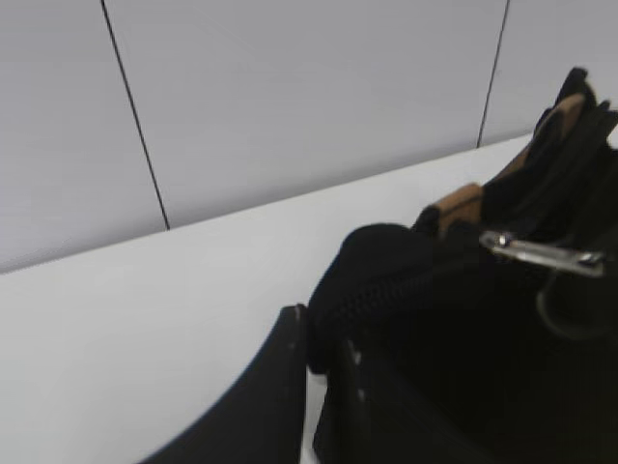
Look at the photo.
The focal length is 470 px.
### am i right that the grey panelled wall at pixel (291, 107) is further from camera than the point at (338, 166)
(A) Yes
(B) No
B

### am i right that the point at (216, 24) is further from camera than the point at (455, 119)
(A) Yes
(B) No
B

### am i right that the point at (249, 153) is further from camera than the point at (518, 78)
(A) No
(B) Yes
A

### am i right that the point at (320, 75) is further from camera than the point at (441, 91)
(A) Yes
(B) No
B

